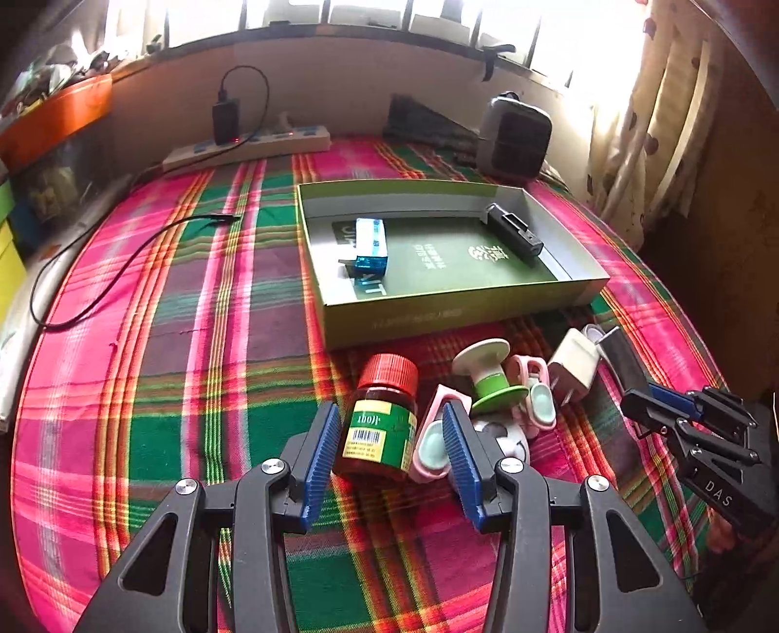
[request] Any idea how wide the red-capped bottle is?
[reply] 3 cm
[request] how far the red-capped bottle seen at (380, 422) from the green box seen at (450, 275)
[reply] 14 cm
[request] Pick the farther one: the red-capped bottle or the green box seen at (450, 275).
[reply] the green box
